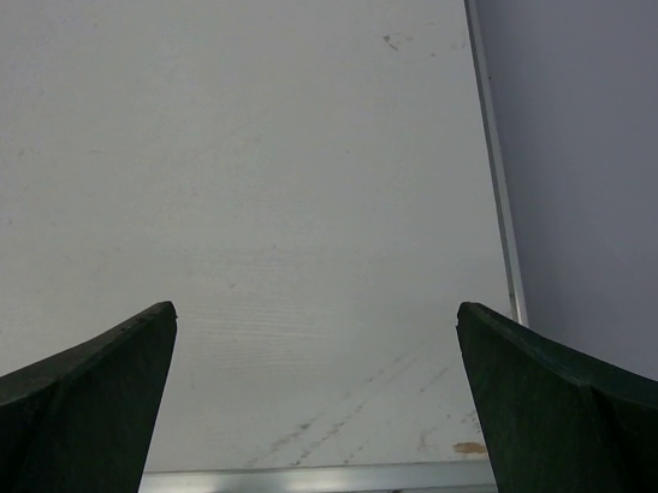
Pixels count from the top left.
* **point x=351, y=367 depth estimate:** 410 mm.
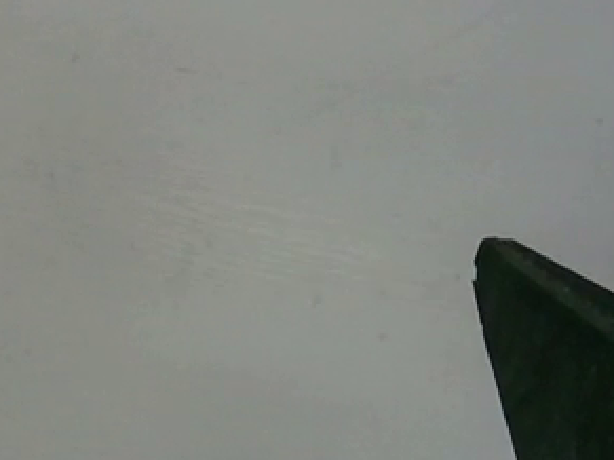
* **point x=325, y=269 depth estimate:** 450 mm.
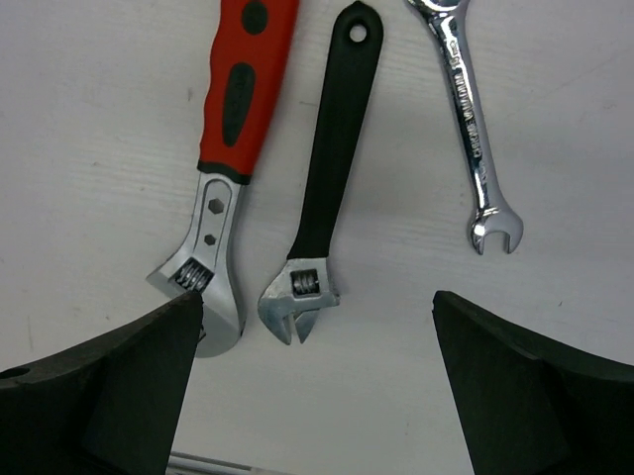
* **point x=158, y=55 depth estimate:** 197 mm.
